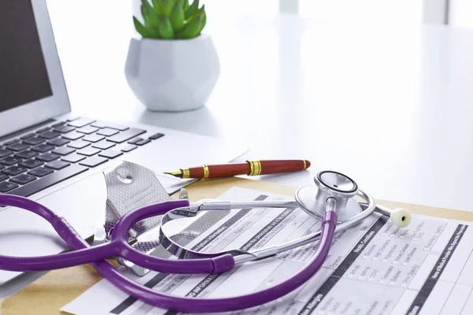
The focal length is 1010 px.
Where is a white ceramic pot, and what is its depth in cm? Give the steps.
Pixel: (173, 72)
Edge pixels: (125, 73), (219, 71)
Apparent size = √((219 − 125)² + (73 − 71)²) = 94 px
Real size ≈ 9.9 cm
Depth = focal length × real size ÷ apparent size = 1010 × 9.9 ÷ 94 = 106.4 cm
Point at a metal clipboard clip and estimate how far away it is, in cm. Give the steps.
Pixel: (128, 199)
Edge pixels: (127, 161), (141, 276)
Apparent size = √((141 − 127)² + (276 − 161)²) = 116 px
Real size ≈ 8.8 cm
Depth = focal length × real size ÷ apparent size = 1010 × 8.8 ÷ 116 = 76.6 cm
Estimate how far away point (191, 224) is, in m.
0.77
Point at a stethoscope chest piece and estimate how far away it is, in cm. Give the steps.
Pixel: (328, 190)
Edge pixels: (296, 193), (355, 195)
Apparent size = √((355 − 296)² + (195 − 193)²) = 59 px
Real size ≈ 4.6 cm
Depth = focal length × real size ÷ apparent size = 1010 × 4.6 ÷ 59 = 78.7 cm
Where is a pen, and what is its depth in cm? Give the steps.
Pixel: (243, 169)
Edge pixels: (164, 172), (309, 163)
Apparent size = √((309 − 164)² + (172 − 163)²) = 145 px
Real size ≈ 12.7 cm
Depth = focal length × real size ÷ apparent size = 1010 × 12.7 ÷ 145 = 88.5 cm
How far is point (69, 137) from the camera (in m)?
0.97
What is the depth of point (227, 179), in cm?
88.0
